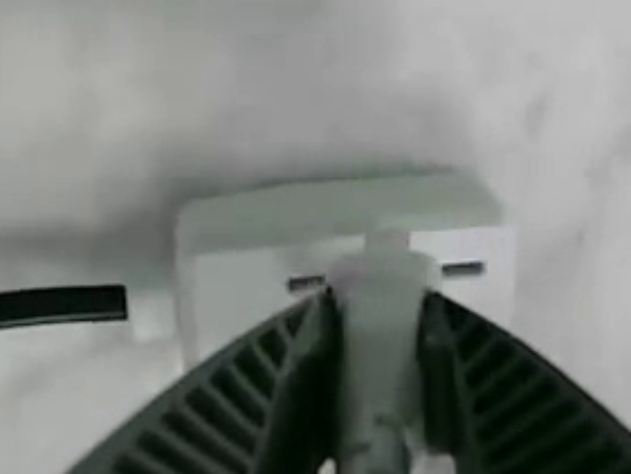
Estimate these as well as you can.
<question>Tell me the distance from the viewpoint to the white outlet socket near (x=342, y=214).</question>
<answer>About 15.7cm from the camera.</answer>
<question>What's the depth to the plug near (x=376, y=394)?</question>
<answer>Its depth is about 12.0cm.</answer>
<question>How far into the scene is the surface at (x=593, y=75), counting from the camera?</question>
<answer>Depth: 15.9cm.</answer>
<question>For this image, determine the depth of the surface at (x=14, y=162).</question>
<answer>The camera is 15.1cm from the surface at (x=14, y=162).</answer>
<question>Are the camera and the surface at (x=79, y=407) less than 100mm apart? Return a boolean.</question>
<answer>False</answer>
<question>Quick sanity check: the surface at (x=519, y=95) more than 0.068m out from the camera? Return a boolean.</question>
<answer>True</answer>
